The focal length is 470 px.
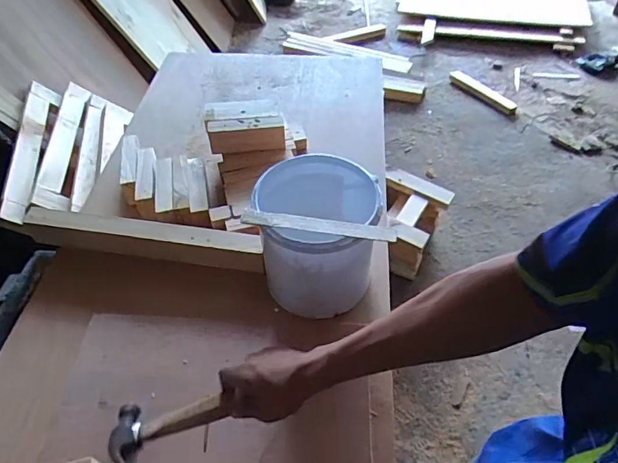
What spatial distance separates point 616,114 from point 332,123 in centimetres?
201.8

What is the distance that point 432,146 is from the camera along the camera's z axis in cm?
222.6

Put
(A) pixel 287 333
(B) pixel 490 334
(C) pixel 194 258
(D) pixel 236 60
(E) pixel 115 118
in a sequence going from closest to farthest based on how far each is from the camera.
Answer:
(B) pixel 490 334 → (A) pixel 287 333 → (C) pixel 194 258 → (D) pixel 236 60 → (E) pixel 115 118

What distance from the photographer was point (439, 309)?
1.508 feet

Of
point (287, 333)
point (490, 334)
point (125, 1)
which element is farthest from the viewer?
point (125, 1)

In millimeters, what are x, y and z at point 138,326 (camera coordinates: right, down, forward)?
(-270, 150, 743)

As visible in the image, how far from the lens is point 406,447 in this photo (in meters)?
1.386

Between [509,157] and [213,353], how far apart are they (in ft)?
6.268

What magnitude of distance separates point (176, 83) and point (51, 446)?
96.9 cm

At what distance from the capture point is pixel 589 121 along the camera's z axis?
2392 millimetres

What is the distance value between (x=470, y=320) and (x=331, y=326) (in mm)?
315

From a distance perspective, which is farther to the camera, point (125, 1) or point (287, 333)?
point (125, 1)

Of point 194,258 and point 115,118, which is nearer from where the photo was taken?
point 194,258

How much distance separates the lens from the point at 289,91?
48.64 inches

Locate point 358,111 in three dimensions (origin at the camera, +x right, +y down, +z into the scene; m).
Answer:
(0.125, -0.306, 1.185)

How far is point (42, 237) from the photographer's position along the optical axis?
0.836 metres

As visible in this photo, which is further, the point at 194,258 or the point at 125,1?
the point at 125,1

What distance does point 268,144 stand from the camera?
3.036ft

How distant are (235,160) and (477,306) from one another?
2.005 ft

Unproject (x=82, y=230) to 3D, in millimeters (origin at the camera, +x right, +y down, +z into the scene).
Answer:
(-391, -1, 812)

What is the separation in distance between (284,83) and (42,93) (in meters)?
0.908

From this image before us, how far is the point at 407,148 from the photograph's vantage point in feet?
7.228

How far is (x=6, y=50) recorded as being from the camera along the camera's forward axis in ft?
5.353
